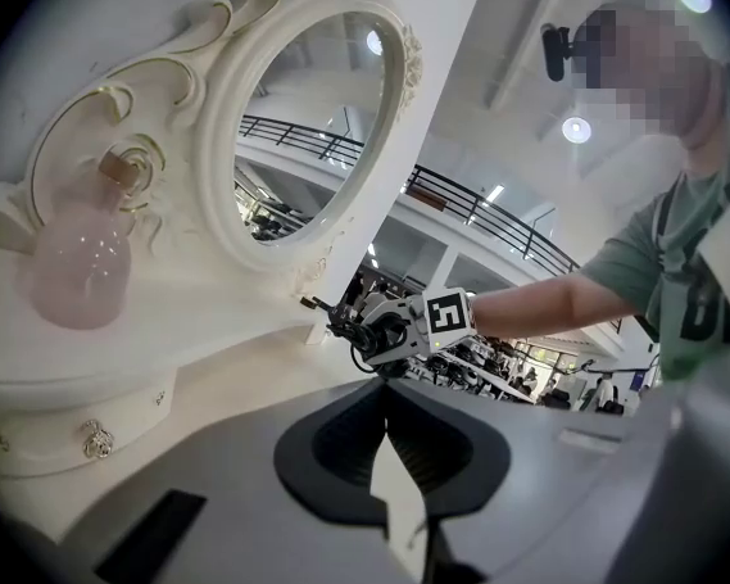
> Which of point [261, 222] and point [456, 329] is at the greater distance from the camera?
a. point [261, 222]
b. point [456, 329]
a
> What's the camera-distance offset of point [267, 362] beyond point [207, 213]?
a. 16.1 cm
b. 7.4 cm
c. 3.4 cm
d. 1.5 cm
a
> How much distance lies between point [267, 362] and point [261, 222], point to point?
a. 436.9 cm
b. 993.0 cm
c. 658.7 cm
a
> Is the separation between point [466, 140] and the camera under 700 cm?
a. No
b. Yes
b
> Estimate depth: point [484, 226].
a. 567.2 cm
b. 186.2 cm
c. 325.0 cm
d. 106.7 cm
c
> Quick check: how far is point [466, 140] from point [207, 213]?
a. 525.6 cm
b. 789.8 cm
a
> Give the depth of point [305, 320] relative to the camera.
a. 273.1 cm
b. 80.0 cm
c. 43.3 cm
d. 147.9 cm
c
